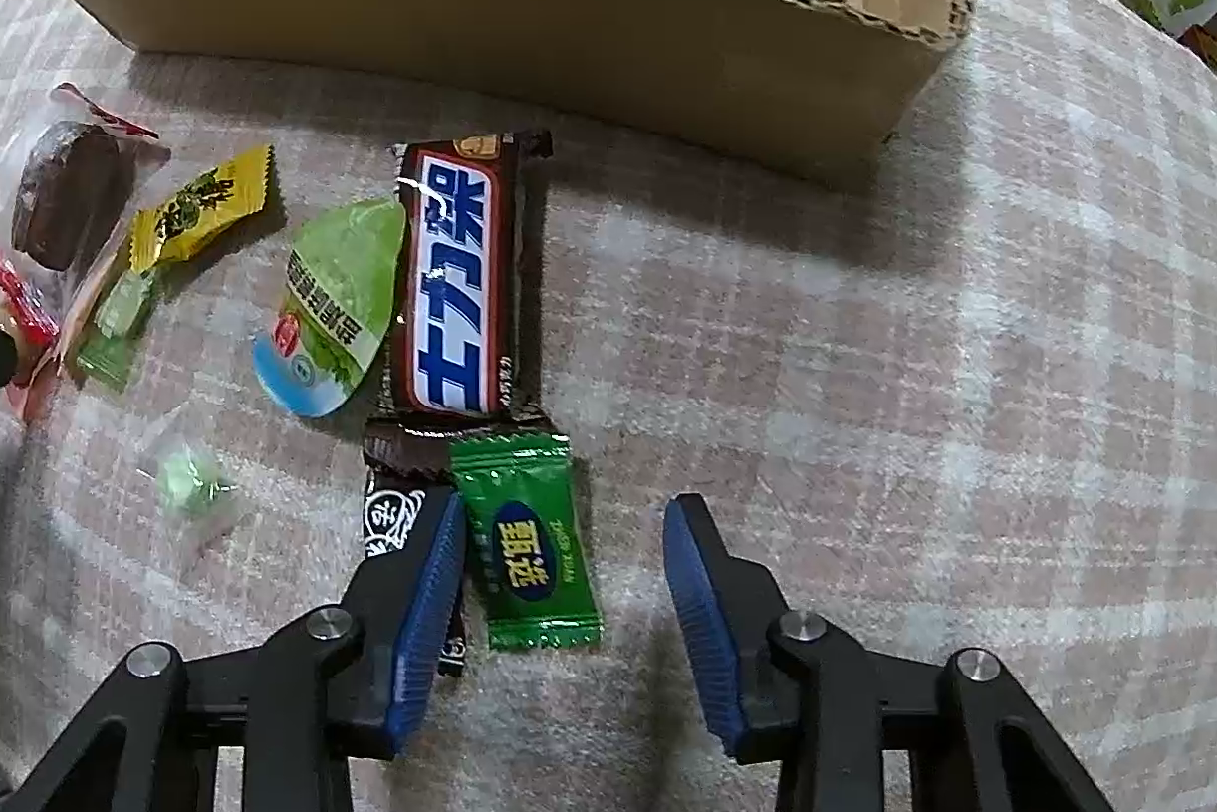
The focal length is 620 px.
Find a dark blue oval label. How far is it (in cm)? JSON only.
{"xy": [523, 547], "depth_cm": 11.8}
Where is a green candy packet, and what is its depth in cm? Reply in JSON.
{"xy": [512, 479], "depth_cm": 11.8}
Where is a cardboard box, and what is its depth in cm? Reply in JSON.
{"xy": [616, 34], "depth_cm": 10.4}
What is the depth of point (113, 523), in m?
0.14
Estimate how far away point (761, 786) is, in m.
0.11
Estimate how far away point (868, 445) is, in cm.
12.6
